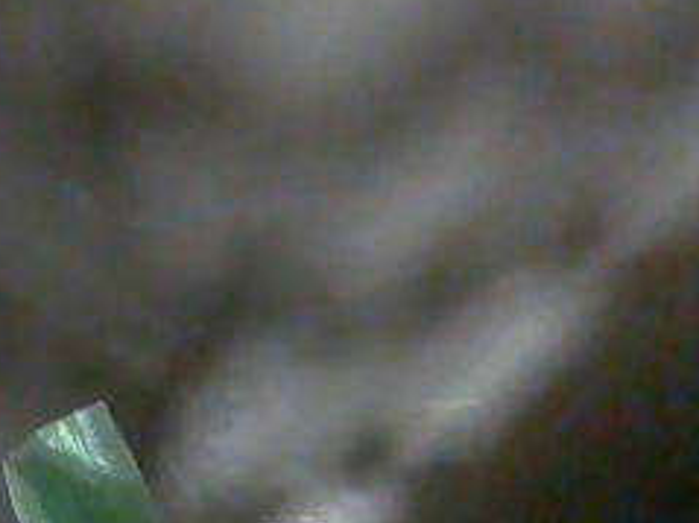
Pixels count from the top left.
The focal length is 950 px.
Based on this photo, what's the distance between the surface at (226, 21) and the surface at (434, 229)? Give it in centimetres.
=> 3
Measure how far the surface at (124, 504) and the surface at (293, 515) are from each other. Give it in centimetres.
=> 4
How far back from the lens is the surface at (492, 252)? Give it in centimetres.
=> 12
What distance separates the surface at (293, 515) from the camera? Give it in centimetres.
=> 12
